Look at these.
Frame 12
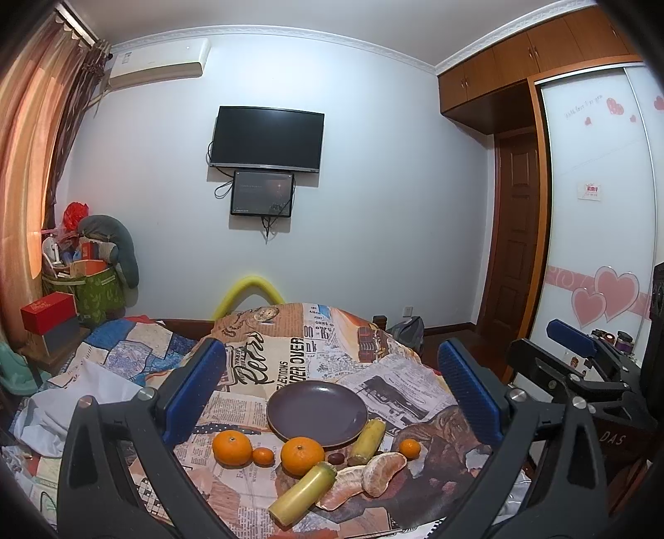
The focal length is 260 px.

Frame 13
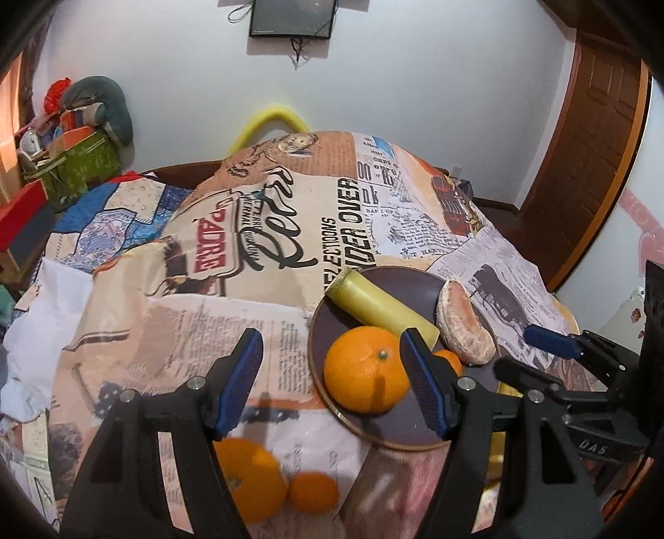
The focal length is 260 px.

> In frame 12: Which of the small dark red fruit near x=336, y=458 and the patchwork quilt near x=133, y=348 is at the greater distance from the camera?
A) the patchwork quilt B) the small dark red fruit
A
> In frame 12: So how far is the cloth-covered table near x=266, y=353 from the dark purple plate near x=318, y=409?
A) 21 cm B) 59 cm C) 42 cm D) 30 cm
D
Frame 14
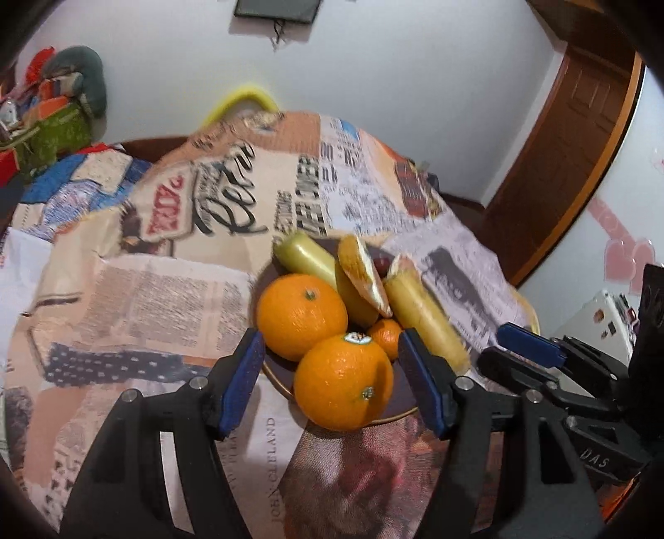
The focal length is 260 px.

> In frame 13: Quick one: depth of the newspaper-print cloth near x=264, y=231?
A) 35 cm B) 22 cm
A
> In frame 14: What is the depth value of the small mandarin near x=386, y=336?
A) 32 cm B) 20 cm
B
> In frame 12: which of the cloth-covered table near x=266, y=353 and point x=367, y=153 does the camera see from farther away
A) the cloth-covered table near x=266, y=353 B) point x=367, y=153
B
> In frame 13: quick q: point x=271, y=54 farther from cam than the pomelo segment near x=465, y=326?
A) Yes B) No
A
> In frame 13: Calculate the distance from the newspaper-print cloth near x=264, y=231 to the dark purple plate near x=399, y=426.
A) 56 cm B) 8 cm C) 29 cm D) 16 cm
C
